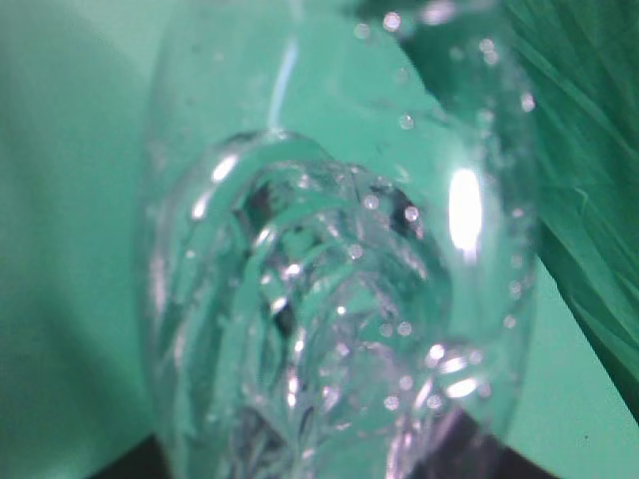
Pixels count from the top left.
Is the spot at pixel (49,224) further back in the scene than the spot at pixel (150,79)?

no

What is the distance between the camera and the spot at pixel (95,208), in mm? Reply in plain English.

Estimated at 201 mm.

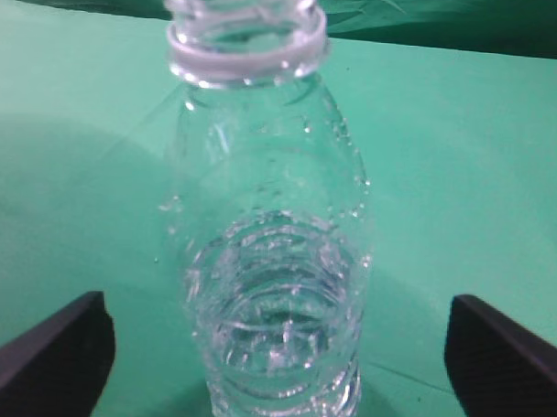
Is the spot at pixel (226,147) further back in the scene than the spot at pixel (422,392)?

yes

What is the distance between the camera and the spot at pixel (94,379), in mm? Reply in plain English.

Estimated at 109 mm.

